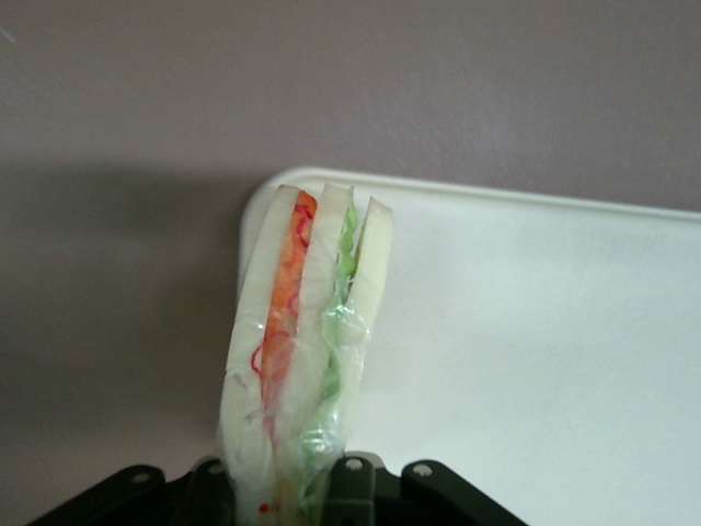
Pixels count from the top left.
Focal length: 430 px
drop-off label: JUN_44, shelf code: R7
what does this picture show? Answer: a gripper holding a wrapped sandwich near the corner of a white tray on a greyish-brown surface.
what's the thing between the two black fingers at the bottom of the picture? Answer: it's a sandwich wrapped in clear plastic.
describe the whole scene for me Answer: a black gripper is holding a sandwich in clear plastic wrap, with an orange-red filling and some green leafy filling between slices of white bread. behind it is a white tray with a rounded corner on a plain greyish-brown surface. there's a dark shadow on the left side.
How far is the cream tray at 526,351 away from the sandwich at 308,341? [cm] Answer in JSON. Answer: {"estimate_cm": 18.1}
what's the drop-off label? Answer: JUN_44
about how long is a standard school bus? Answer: a full-size school bus is usually around 35 to 40 feet long.
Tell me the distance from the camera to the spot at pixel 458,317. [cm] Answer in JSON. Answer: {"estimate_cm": 24.1}
